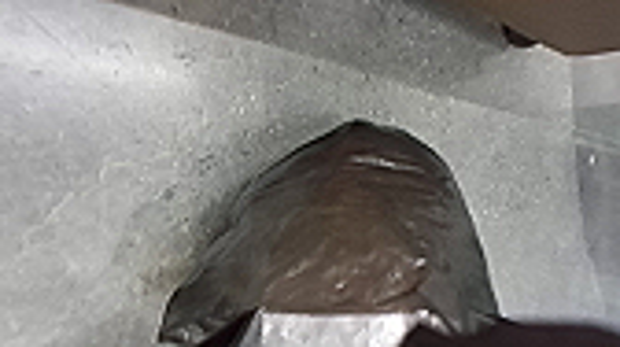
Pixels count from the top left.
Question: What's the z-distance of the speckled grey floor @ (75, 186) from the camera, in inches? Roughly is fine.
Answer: Looks like 13 inches.

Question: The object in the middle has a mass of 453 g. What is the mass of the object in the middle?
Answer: 453 g

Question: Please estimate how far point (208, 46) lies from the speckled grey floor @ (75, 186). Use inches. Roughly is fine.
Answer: Around 8 inches.

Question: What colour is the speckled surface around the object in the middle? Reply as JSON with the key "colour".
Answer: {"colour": "grey"}

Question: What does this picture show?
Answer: A dark brownish-black, glossy, bag-like object rests on a speckled grey surface, with a pale strip in front of it at the bottom edge.

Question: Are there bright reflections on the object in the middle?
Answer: Yes, there are.

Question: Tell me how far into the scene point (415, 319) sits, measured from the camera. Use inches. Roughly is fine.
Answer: Maybe 7 inches.

